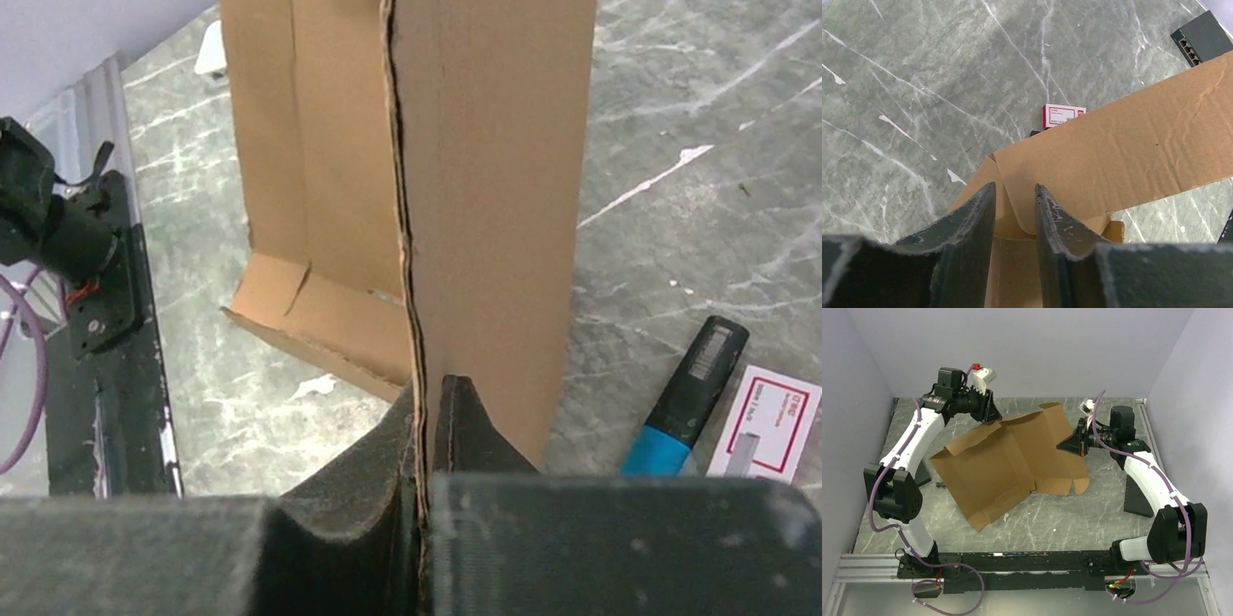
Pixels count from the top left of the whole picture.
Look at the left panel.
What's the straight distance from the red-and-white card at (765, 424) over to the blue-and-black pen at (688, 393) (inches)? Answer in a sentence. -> The segment joining the red-and-white card at (765, 424) and the blue-and-black pen at (688, 393) has a length of 1.5 inches.
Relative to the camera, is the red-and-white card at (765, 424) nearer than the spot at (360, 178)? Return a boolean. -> true
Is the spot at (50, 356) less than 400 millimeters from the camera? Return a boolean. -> false
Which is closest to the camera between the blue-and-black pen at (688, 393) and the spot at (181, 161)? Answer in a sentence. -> In this photo, of the blue-and-black pen at (688, 393) and the spot at (181, 161), the one closer to the camera is the blue-and-black pen at (688, 393).
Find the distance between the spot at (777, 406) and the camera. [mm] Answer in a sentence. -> From where the picture was taken, the spot at (777, 406) is about 305 millimeters away.
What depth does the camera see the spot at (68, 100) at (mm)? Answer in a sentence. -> The spot at (68, 100) is at a depth of 778 millimeters.
